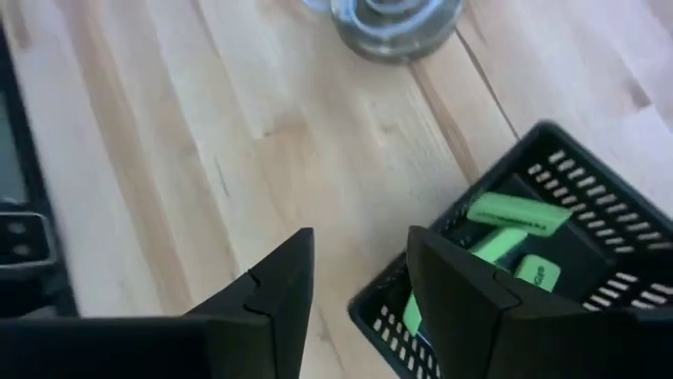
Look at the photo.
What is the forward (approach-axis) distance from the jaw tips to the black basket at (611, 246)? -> Approx. 89 mm.
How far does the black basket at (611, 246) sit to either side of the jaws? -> 161 mm right, approximately.
